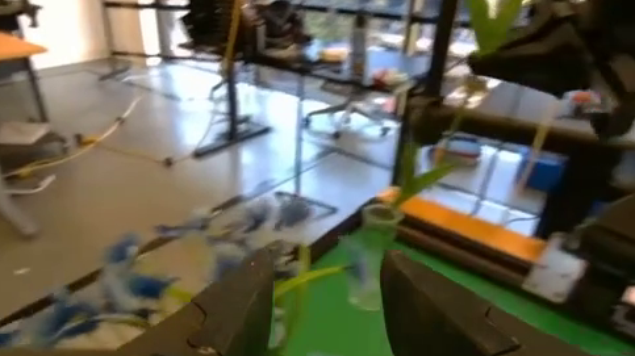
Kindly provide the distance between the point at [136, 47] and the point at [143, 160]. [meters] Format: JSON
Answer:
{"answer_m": 2.12}
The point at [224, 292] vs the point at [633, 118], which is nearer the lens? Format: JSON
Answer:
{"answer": "point at [224, 292]"}
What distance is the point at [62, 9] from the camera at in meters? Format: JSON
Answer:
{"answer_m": 4.19}
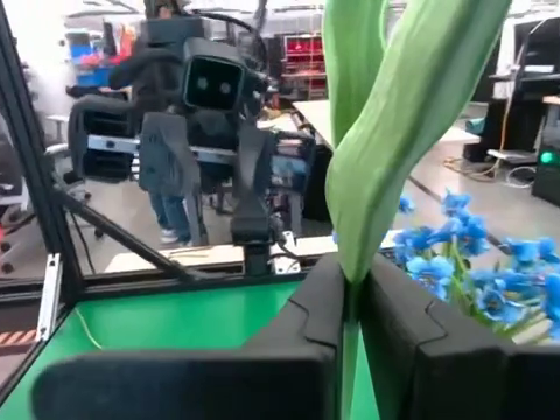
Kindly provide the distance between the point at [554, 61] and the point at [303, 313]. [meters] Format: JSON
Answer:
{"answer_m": 4.24}
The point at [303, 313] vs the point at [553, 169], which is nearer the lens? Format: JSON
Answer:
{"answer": "point at [303, 313]"}
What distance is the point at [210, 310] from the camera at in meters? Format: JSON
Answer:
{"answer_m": 0.70}
